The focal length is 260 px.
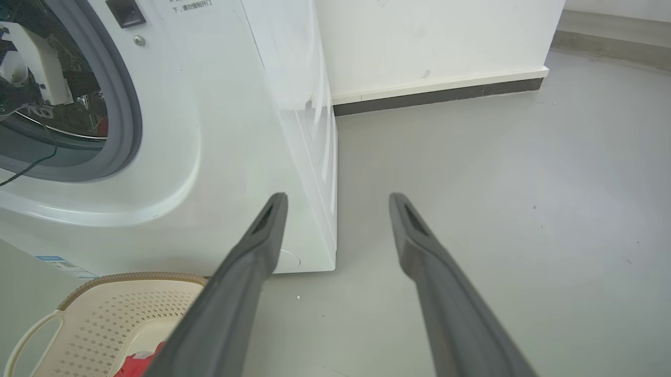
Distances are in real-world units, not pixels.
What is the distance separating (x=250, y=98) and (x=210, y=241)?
0.934 ft

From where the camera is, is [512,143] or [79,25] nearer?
[79,25]

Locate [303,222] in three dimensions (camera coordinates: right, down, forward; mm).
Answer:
(-43, 56, 378)

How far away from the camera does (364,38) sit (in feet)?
2.453

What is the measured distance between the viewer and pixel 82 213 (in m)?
0.396

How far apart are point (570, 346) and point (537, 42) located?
791 mm

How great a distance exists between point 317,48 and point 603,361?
0.756 m

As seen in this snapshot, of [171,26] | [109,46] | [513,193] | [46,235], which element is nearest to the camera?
[171,26]

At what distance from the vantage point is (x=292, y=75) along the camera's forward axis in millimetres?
312

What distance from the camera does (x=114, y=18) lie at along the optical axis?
20.3cm

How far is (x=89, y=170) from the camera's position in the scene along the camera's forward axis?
1.089 ft

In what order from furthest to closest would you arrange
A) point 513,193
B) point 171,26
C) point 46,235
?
point 513,193, point 46,235, point 171,26

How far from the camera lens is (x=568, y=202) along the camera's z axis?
1.804ft

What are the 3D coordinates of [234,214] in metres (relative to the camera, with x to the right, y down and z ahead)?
(-0.139, 0.043, 0.364)

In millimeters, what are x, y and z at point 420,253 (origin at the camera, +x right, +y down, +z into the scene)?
(28, 22, 82)

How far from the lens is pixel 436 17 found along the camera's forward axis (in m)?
0.696

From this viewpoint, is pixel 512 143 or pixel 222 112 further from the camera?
pixel 512 143

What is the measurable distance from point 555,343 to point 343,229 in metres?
0.418

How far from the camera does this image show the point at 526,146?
0.682 meters

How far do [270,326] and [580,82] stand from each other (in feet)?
3.892

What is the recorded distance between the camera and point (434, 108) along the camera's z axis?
2.836 ft

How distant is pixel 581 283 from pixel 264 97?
1.974 feet

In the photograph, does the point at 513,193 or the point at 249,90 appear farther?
the point at 513,193
